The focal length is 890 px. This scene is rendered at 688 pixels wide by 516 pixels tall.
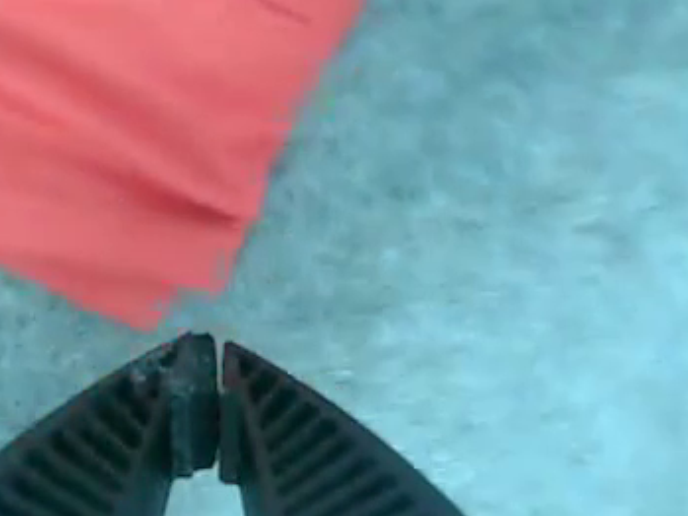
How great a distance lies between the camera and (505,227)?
275 mm

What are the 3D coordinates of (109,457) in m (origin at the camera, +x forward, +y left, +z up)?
(0.108, 0.028, -0.024)

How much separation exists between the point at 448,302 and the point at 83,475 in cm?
18.8

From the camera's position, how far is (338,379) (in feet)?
0.907

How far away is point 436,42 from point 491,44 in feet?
0.054

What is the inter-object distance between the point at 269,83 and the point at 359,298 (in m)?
0.070

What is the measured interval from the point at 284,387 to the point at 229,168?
136 mm

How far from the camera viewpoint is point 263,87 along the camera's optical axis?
0.245m

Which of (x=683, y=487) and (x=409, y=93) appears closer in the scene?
(x=409, y=93)

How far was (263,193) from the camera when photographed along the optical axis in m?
0.254

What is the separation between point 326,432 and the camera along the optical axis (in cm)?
11.4

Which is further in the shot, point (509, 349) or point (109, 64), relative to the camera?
point (509, 349)

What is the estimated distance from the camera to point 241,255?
0.258m

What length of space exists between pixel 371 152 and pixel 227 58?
50 millimetres

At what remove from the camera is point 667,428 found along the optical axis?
0.314 meters

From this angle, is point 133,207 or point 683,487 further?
point 683,487

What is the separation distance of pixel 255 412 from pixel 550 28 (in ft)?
0.604

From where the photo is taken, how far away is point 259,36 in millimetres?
241

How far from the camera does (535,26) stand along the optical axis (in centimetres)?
26.1

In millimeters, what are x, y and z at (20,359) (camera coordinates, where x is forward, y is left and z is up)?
(251, 93, -29)

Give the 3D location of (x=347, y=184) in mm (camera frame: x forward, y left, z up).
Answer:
(259, -1, 21)
